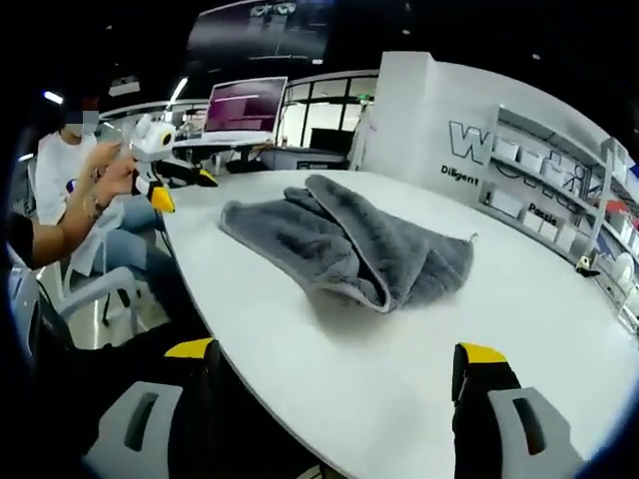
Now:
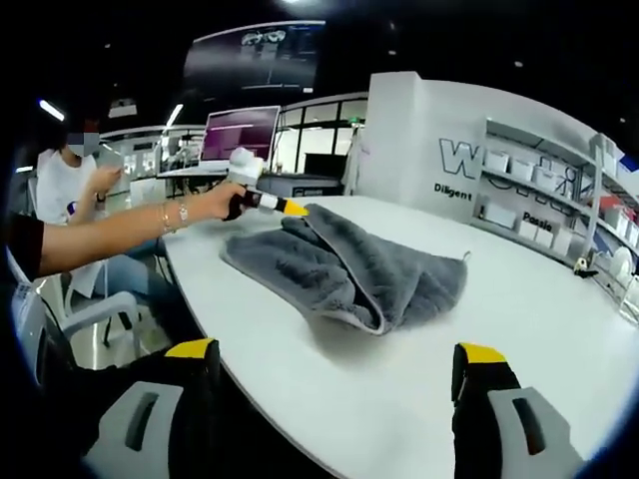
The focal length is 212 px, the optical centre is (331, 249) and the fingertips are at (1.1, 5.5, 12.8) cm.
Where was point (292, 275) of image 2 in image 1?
[291, 245]
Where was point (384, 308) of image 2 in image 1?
[389, 284]
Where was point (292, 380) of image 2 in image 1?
[288, 359]
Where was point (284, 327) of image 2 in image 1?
[282, 302]
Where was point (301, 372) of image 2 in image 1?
[298, 350]
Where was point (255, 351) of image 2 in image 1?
[250, 327]
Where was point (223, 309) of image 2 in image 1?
[219, 282]
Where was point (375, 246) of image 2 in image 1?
[381, 219]
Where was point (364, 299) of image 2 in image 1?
[369, 273]
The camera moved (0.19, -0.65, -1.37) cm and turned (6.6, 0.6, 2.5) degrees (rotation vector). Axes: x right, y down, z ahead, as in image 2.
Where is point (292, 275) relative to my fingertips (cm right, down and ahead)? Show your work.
Match in image 1: (291, 245)
Lens distortion: small
With the camera's turn undone = (291, 245) rotated by (-6.6, -0.6, -2.5) degrees = (289, 271)
Disparity in y = 271 - 275 = -4 px, too small to triangulate
Depth by eye ≈ 26.8 cm
Right of the camera = (x - centre x) × depth / focal length = (292 - 331) × 26.8 / 212 = -4.9 cm
Down from the camera = (y - centre y) × depth / focal length = (275 - 249) × 26.8 / 212 = 3.3 cm
From the fingertips = (right, down, depth) - fingertips = (-4.9, 3.3, 26.8) - (1.1, 5.5, 12.8) = (-6.0, -2.2, 14.0) cm
Between the fingers? no
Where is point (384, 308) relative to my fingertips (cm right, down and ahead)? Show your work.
Match in image 1: (389, 284)
Lens distortion: small
With the camera's turn undone = (389, 284) rotated by (-6.6, -0.6, -2.5) degrees = (390, 307)
Disparity in x = 390 - 384 = 6 px, too small to triangulate
Depth by eye ≈ 20.2 cm
Right of the camera ≈ 5.3 cm
Down from the camera ≈ 6.0 cm
From the fingertips = (right, down, depth) - fingertips = (5.3, 6.0, 20.2) - (1.1, 5.5, 12.8) = (4.2, 0.5, 7.4) cm
Between the fingers? no
